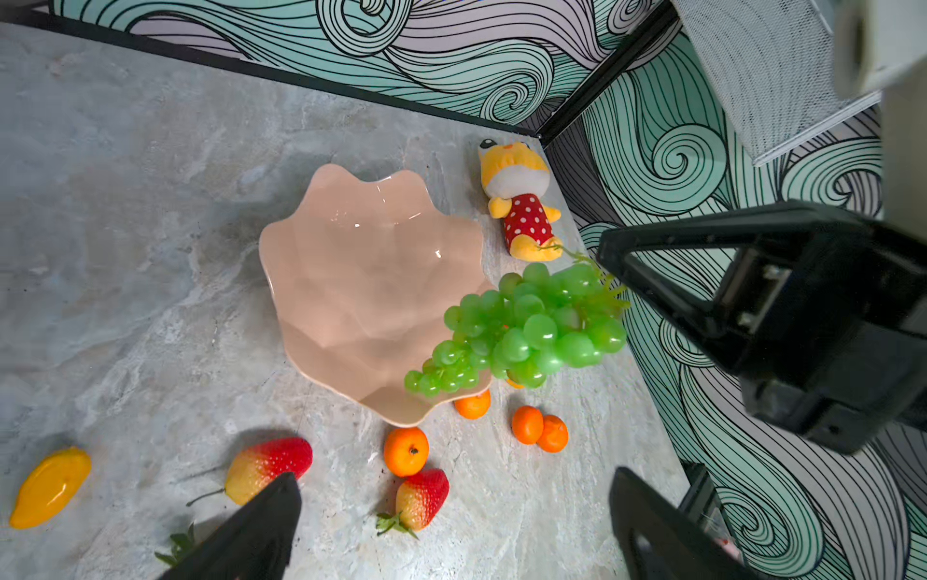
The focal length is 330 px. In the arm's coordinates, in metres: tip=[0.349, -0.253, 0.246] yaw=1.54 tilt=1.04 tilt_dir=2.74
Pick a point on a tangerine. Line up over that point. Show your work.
Tangerine: pixel (407, 442)
Going straight down, the gripper lands at: (306, 481)
Offset right in the picture ≈ 0.078 m
Offset up in the picture ≈ 0.028 m
Picture right, in the arm's axes = (cos(yaw), sin(yaw)) = (cos(1.54), sin(1.54)) = (0.031, 1.000)
Picture up, in the arm's axes = (-sin(yaw), cos(yaw)) = (-1.000, 0.031)
Move = offset right × picture right + offset up × picture up = 0.078 × (0.031, 1.000) + 0.028 × (-1.000, 0.031) = (-0.026, 0.079) m
New position = tip + move = (0.349, -0.253) + (-0.026, 0.079) = (0.323, -0.174) m
Length of the move = √((-0.026)² + 0.079²) = 0.083 m
Lined up before the move (within 0.02 m)? 0.083 ≥ 0.02, so no
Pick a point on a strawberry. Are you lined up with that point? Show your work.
Strawberry: pixel (423, 490)
Going straight down, the gripper lands at: (306, 481)
Offset right in the picture ≈ 0.095 m
Offset up in the picture ≈ -0.009 m
Picture right, in the arm's axes = (cos(yaw), sin(yaw)) = (cos(1.54), sin(1.54)) = (0.031, 1.000)
Picture up, in the arm's axes = (-sin(yaw), cos(yaw)) = (-1.000, 0.031)
Move = offset right × picture right + offset up × picture up = 0.095 × (0.031, 1.000) + (-0.009) × (-1.000, 0.031) = (0.012, 0.095) m
New position = tip + move = (0.349, -0.253) + (0.012, 0.095) = (0.361, -0.158) m
Length of the move = √(0.012² + 0.095²) = 0.096 m
Lined up (within 0.02 m)? 0.096 ≥ 0.02, so no
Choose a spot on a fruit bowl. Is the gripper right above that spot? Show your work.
Fruit bowl: pixel (368, 260)
Going straight down, the gripper lands at: (306, 481)
Offset right in the picture ≈ 0.025 m
Offset up in the picture ≈ 0.205 m
Picture right, in the arm's axes = (cos(yaw), sin(yaw)) = (cos(1.54), sin(1.54)) = (0.031, 1.000)
Picture up, in the arm's axes = (-sin(yaw), cos(yaw)) = (-1.000, 0.031)
Move = offset right × picture right + offset up × picture up = 0.025 × (0.031, 1.000) + 0.205 × (-1.000, 0.031) = (-0.204, 0.031) m
New position = tip + move = (0.349, -0.253) + (-0.204, 0.031) = (0.145, -0.222) m
Length of the move = √((-0.204)² + 0.031²) = 0.206 m
Lined up (within 0.02 m)? 0.206 ≥ 0.02, so no
